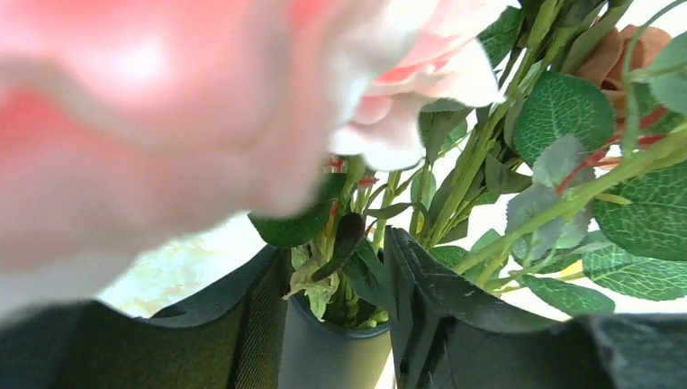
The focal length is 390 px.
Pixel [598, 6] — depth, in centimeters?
13.3
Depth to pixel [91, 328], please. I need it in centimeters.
3.4
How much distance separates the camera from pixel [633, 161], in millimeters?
108
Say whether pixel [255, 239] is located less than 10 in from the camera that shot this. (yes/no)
No.
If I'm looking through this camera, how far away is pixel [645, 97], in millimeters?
102
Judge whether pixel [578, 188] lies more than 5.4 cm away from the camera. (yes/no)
Yes.
